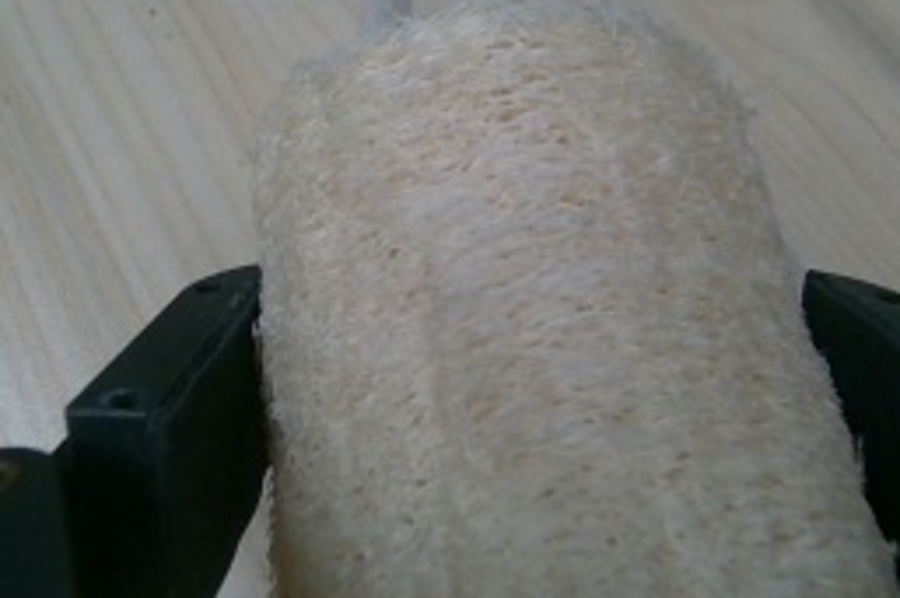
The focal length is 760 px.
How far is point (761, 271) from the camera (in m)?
0.077
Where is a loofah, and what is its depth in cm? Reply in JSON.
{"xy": [572, 508], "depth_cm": 6.1}
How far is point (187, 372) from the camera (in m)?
0.071
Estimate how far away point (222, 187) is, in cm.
14.0
